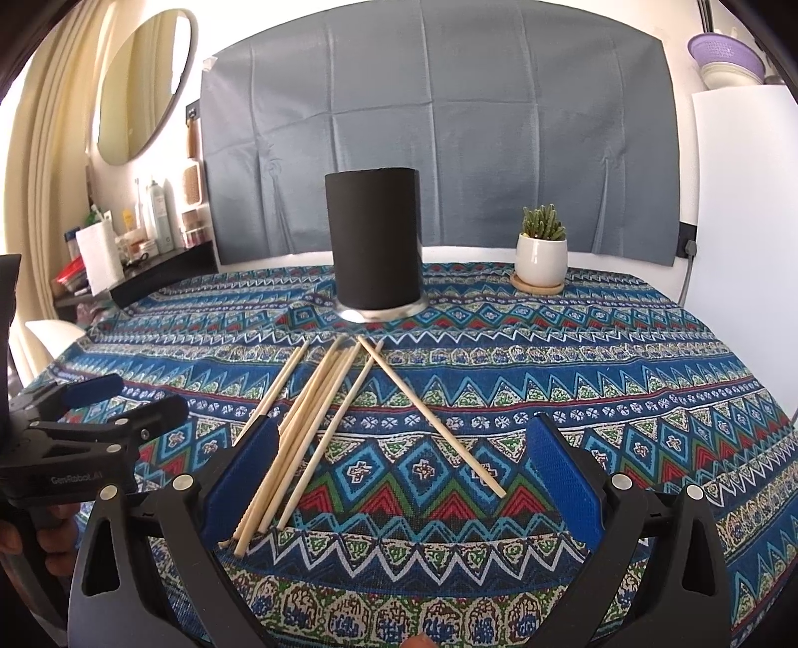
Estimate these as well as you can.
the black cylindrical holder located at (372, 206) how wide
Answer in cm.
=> 9.6 centimetres
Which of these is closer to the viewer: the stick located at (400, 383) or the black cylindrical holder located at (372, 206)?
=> The stick
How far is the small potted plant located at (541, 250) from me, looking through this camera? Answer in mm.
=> 367 millimetres
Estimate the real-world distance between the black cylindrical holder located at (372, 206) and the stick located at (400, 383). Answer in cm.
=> 17.6 centimetres
